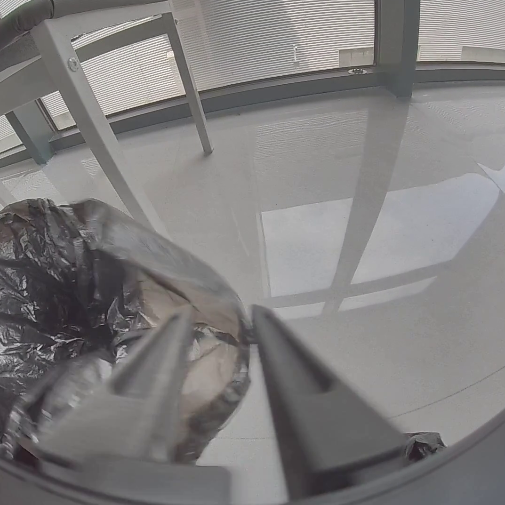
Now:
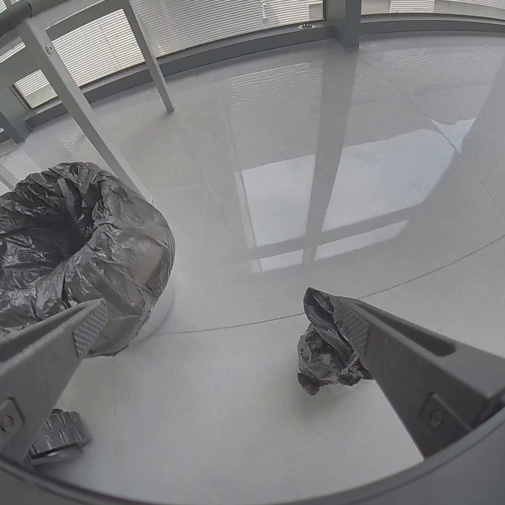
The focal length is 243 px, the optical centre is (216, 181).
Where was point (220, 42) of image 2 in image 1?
[264, 81]
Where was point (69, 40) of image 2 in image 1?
[104, 63]
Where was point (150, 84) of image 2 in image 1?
[187, 120]
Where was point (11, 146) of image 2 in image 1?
[31, 167]
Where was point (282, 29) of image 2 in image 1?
[331, 72]
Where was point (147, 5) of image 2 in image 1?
[190, 36]
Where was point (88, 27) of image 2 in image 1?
[125, 52]
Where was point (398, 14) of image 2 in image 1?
[442, 63]
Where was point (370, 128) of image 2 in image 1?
[434, 191]
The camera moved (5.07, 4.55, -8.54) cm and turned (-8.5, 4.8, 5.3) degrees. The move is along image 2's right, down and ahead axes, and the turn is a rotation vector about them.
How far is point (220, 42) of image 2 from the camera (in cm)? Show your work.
In image 1: (264, 81)
Lens distortion: too large to triangulate
Depth ≈ 88.0 cm
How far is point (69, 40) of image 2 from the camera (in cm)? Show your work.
In image 1: (104, 63)
Lens distortion: too large to triangulate
Depth ≈ 81.2 cm
